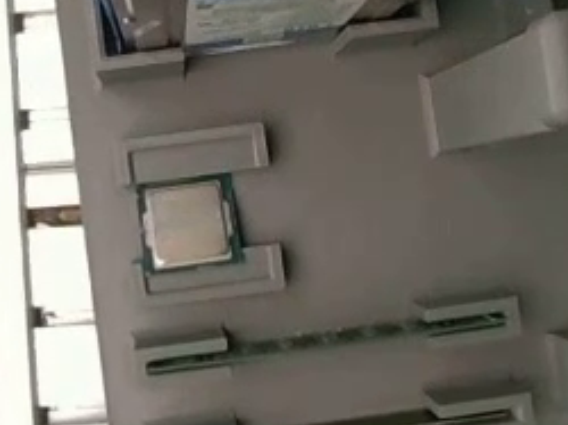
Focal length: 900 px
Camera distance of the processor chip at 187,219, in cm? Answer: Close to 34.5 centimeters.
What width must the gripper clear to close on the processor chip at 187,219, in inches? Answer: 1.3 inches
